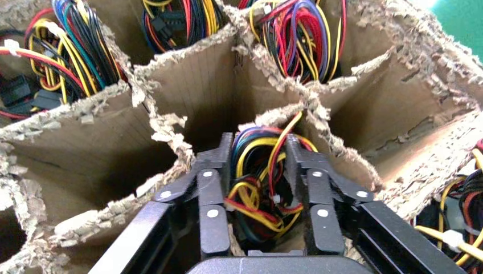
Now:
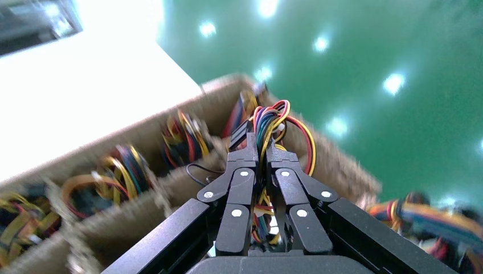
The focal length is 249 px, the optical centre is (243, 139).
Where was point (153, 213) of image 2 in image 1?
[130, 117]
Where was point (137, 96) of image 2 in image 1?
out of view
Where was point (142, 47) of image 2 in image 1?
out of view
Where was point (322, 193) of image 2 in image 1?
on the gripper
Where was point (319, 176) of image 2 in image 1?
[393, 80]
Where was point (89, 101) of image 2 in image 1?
out of view
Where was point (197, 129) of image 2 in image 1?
out of view
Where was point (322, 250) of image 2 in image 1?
on the gripper
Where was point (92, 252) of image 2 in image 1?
[31, 174]
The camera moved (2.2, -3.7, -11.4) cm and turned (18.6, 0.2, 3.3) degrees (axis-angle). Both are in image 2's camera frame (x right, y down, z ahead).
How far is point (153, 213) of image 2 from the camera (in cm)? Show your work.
Same point in image 1: (130, 117)
Lens distortion: small
Corrected for the turn = (130, 117) rotated by (-18.6, -0.2, -3.3) degrees = (127, 206)
Disparity in x = 127 − 153 = -26 px
Pixels from centre = 127 − 243 = -116 px
Depth = (focal length × move right − pixels from centre × move ahead) ÷ disparity = (249 × 2.2 − (-116) × (-11.4)) ÷ (-26) = (547.8 − 1322.4) ÷ (-26) = -774.6 ÷ (-26) = 29.8 cm
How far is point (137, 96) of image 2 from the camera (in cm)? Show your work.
Same point in image 1: out of view, so can't triangulate
Depth by eye ≈ 71.8 cm
